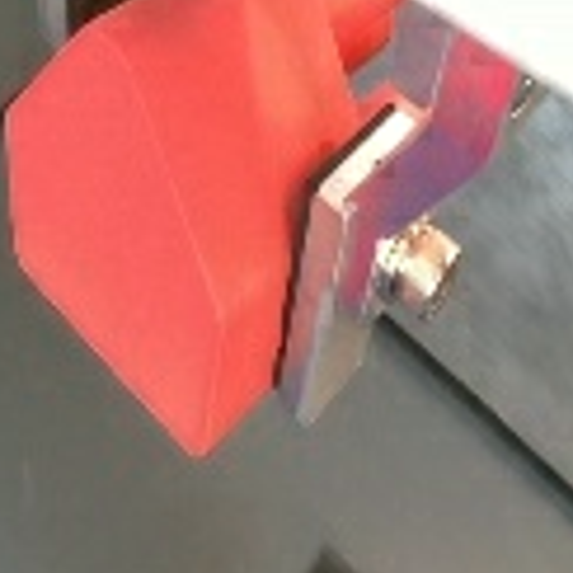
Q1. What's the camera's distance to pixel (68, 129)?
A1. around 126 mm

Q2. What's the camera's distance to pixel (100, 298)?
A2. around 135 mm

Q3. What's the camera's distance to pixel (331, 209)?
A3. around 115 mm

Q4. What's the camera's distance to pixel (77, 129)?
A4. around 125 mm

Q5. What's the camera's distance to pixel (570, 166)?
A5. around 382 mm

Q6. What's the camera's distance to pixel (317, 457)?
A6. around 357 mm

